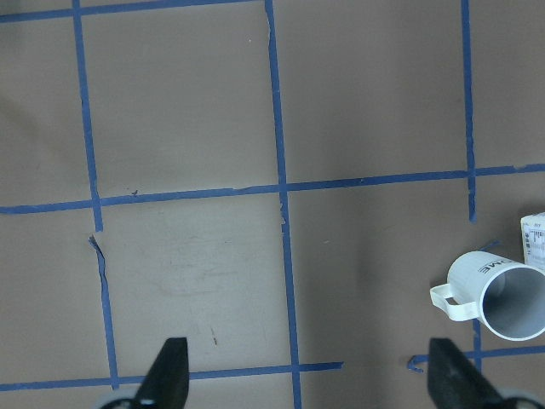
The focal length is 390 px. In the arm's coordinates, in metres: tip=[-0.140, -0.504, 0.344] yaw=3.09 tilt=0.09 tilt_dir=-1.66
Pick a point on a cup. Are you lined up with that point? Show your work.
Cup: at (498, 294)
Going straight down, the gripper lands at: (286, 244)
Offset right in the image ≈ 0.272 m
Offset up in the image ≈ -0.069 m
Image right, in the arm's axes = (cos(yaw), sin(yaw)) = (cos(3.09), sin(3.09)) = (-0.999, 0.052)
Image up, in the arm's axes = (-sin(yaw), cos(yaw)) = (-0.052, -0.999)
Move = offset right × image right + offset up × image up = 0.272 × (-0.999, 0.052) + (-0.069) × (-0.052, -0.999) = (-0.268, 0.083) m
Goal = tip + move = (-0.140, -0.504) + (-0.268, 0.083) = (-0.408, -0.421) m
Length of the move = √((-0.268)² + 0.083²) = 0.281 m
Lined up (within 0.02 m)? 0.281 ≥ 0.02, so no
